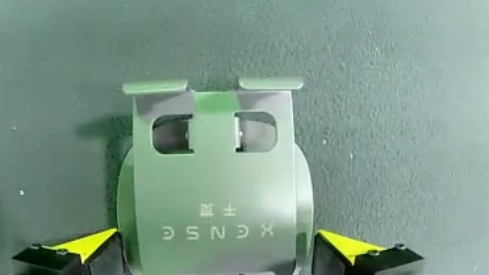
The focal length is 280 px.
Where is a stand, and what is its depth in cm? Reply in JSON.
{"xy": [210, 201], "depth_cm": 9.5}
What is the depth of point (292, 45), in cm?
12.0
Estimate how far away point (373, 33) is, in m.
0.12
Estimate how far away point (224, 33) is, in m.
0.12
